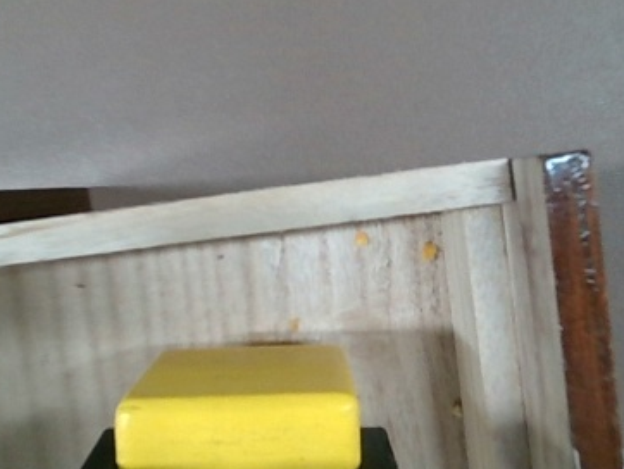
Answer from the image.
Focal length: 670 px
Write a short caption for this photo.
A bright yellow block-shaped object over a pale wooden drawer or box.
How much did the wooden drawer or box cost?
The photo can't tell.
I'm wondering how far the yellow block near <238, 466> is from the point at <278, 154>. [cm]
18.2 cm
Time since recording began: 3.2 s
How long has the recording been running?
The recording has been running for 3.2 s.
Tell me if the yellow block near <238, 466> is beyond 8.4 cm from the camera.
Yes
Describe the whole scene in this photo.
The camera looks down at what seems to be an open wooden drawer or shallow box with a pale, unfinished inside and a glossy brown edge on the right. A bright yellow block-shaped object with black parts on either side is at the bottom of the view. A plain grey surface fills the upper part of the photo.
